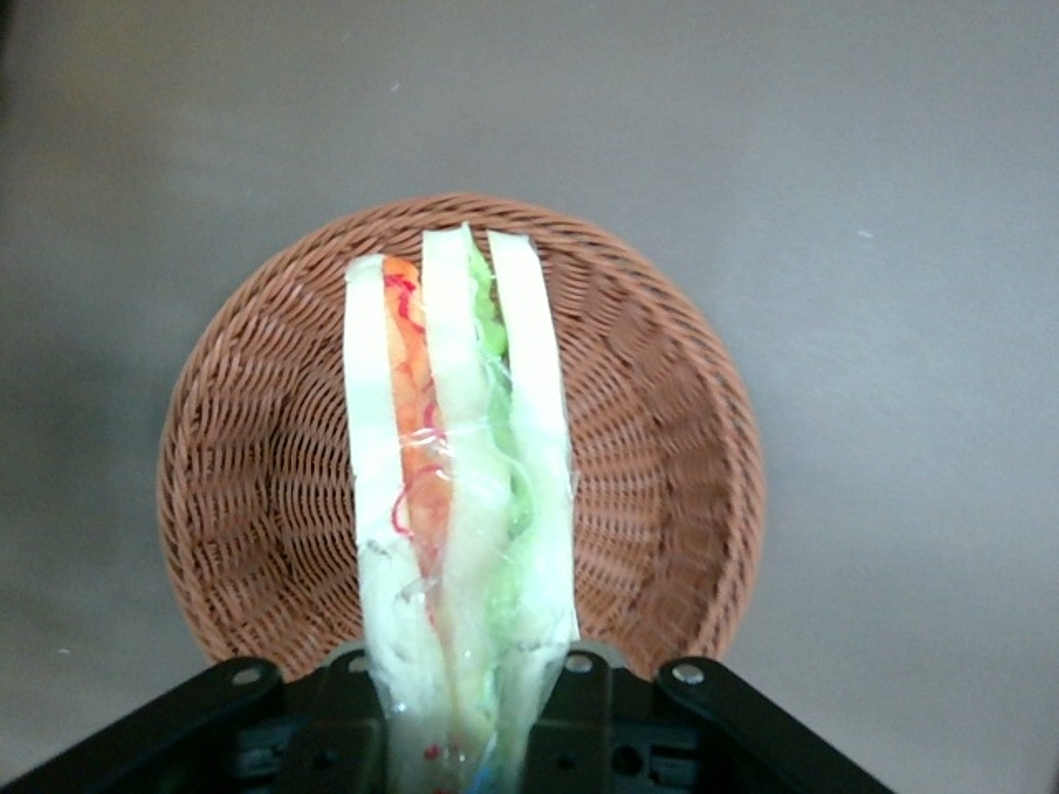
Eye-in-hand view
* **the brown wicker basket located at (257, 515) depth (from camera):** 0.35 meters
